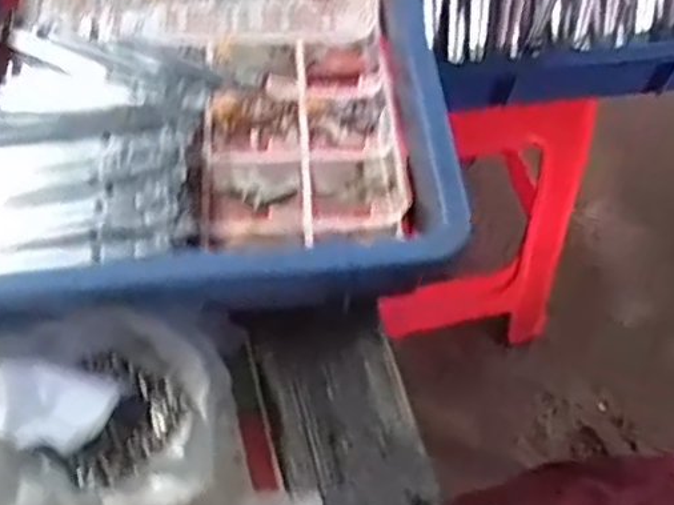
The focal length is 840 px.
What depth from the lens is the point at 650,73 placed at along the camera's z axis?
71.6 centimetres

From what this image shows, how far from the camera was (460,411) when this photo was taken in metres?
1.04

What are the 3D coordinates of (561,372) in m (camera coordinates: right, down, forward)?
(0.301, 0.159, 1.130)

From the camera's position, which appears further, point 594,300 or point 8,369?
point 594,300

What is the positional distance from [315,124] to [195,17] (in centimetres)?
11.7

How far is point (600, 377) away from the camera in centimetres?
113.8

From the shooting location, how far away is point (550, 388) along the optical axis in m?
1.12

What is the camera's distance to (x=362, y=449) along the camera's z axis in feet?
1.39

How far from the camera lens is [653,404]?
1138 millimetres

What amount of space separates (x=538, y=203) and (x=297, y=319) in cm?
52.5

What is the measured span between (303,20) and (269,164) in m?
0.12

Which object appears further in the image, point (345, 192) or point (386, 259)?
point (345, 192)

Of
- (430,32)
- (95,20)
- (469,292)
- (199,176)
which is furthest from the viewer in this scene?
(469,292)

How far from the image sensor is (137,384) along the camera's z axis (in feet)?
1.40

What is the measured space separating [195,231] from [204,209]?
33 mm

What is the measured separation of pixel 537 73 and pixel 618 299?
0.59 metres

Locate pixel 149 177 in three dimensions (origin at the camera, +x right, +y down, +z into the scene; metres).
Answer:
(-0.101, -0.041, 0.449)

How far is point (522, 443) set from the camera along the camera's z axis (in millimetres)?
1044

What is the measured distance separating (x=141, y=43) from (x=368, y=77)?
5.82 inches

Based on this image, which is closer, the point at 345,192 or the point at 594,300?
the point at 345,192

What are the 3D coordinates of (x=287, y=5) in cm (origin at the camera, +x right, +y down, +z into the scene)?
(-3.4, -16.9, 56.1)

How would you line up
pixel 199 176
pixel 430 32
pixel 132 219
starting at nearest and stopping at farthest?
1. pixel 132 219
2. pixel 199 176
3. pixel 430 32

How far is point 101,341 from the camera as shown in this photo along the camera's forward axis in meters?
0.41
